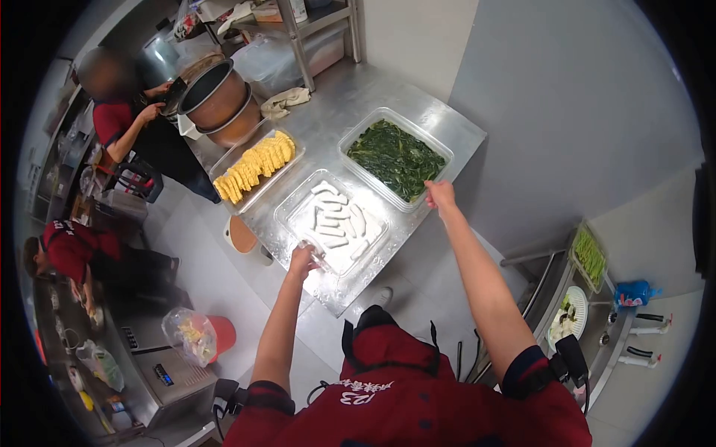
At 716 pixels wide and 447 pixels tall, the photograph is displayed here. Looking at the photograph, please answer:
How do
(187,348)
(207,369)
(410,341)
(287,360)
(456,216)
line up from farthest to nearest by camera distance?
(207,369) > (187,348) > (410,341) > (456,216) > (287,360)

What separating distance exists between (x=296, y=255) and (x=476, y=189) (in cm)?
98.9

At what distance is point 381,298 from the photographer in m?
1.257

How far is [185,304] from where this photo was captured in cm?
120.7

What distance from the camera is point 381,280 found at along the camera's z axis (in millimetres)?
1368

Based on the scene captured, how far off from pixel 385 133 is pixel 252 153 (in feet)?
1.379

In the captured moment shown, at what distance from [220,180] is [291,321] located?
0.526 meters

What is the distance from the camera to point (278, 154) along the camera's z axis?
65.1cm

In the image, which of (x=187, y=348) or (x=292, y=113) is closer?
(x=292, y=113)

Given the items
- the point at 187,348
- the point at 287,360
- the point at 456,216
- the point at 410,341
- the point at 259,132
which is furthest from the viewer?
the point at 187,348

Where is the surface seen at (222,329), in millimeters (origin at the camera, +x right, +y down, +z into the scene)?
(-894, 680, 1134)

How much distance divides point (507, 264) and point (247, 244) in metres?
1.604

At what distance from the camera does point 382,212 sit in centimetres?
63.7

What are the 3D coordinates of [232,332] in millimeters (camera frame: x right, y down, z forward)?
(-863, 731, 1202)

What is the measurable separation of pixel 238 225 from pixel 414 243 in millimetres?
1014

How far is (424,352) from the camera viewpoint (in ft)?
1.414

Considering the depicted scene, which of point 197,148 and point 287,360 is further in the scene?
point 197,148

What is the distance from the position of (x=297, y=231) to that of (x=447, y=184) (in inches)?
16.33

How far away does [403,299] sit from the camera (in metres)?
1.295

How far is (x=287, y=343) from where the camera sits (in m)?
0.350

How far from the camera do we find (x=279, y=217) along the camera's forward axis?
23.54 inches

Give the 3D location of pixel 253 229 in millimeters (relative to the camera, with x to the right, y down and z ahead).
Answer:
(-340, 22, 654)
